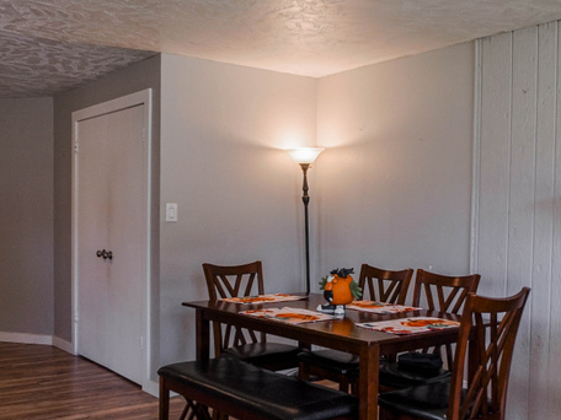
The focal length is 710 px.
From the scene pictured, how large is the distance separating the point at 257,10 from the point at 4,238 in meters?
3.95

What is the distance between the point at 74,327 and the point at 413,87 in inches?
132

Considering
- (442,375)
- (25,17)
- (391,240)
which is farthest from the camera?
(391,240)

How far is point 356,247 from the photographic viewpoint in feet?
15.7

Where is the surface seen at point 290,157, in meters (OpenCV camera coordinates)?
(0.08, -0.37, 5.04)

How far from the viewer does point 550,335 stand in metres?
3.48

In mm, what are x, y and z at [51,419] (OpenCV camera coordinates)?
(-1274, 1178, 4044)

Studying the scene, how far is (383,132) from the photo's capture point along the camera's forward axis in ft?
14.9

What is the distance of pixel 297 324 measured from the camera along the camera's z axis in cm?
297

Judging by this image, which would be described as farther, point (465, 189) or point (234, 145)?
point (234, 145)

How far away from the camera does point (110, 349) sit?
529cm

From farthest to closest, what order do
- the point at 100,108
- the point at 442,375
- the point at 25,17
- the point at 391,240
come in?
the point at 100,108
the point at 391,240
the point at 25,17
the point at 442,375

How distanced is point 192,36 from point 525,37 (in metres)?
1.82

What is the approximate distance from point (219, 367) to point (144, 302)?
1.56 m

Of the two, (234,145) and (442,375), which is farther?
(234,145)

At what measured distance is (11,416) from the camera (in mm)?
4099

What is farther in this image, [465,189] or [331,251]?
[331,251]

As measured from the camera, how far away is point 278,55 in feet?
14.7

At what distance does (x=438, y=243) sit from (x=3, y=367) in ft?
11.1

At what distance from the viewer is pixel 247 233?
4.85 m

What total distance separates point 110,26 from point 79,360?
2831 millimetres

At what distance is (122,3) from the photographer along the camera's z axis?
3.48 metres

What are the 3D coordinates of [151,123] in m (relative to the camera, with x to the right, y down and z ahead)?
(-0.81, -0.55, 4.64)
